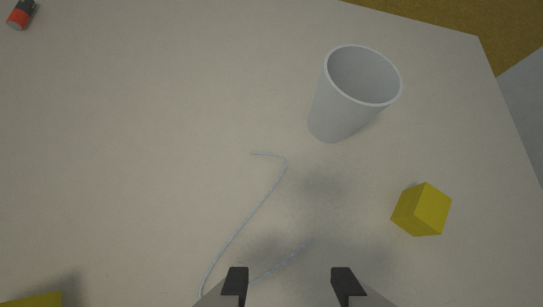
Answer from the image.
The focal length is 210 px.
Please say distance from gripper finger tip until the cup seen at (356, 81). Tell me briefly.

Roughly 0.215 meters.

What would it take, sideways and vertically, for the arm to point at the block seen at (422, 210)? Tell me briefly.

Approximately 0.137 meters to the right and 0.004 meters up.

What's the move from fingertips to the battery seen at (21, 14), per gripper axis? Answer in a sentence.

That's 0.326 meters to the left, 0.235 meters up and 0.167 meters forward.

Work out how far the gripper fingertips are from the spot at (420, 267). Tell me briefly.

Estimated at 0.188 meters.

from the fingertips, is the spot at (262, 70) under 0.2 meters away
Write 1 for yes and 0 for no.

0

Robot, how far forward along the approach axis is the block seen at (422, 210) from your fingertips? Tell me briefly.

The block seen at (422, 210) is 0.097 meters ahead.

how far do the fingers have to go forward to get to the spot at (527, 206)
Tell me briefly.

0.158 meters more.

What side-to-side motion aligns the claw with the spot at (527, 206)? Tell me briefly.

Probably 0.315 meters to the right.

